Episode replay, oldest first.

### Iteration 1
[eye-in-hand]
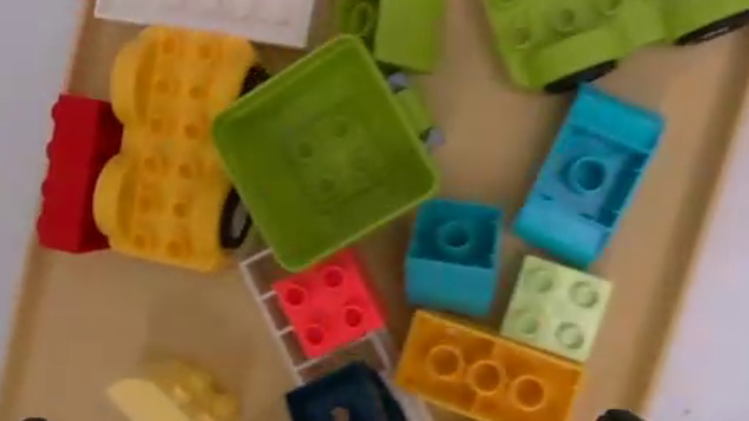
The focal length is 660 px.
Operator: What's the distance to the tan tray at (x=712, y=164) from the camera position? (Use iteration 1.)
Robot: 24.5 cm
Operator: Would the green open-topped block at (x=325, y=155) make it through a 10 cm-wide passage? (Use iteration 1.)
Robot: Yes

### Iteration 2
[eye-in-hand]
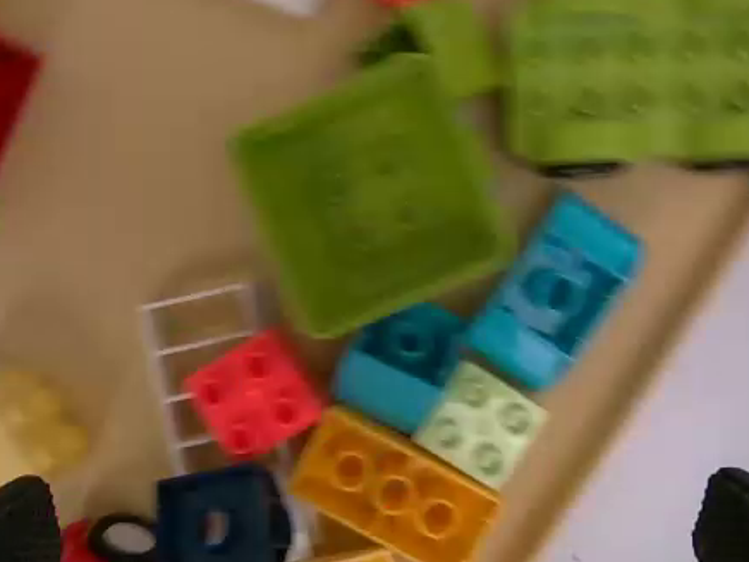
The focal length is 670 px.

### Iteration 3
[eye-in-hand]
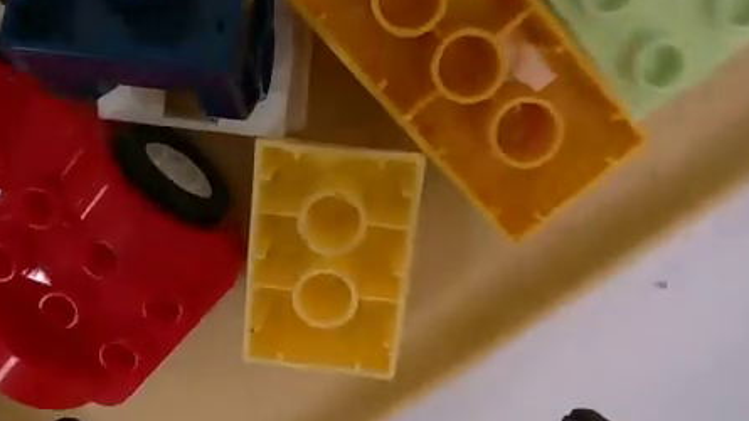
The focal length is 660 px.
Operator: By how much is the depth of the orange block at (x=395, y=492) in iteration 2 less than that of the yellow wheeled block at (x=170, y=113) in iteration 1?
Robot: 5.0 cm
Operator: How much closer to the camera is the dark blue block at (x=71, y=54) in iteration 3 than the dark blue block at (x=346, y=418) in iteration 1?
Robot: 15.7 cm
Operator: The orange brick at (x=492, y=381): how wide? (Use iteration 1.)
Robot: 3.2 cm
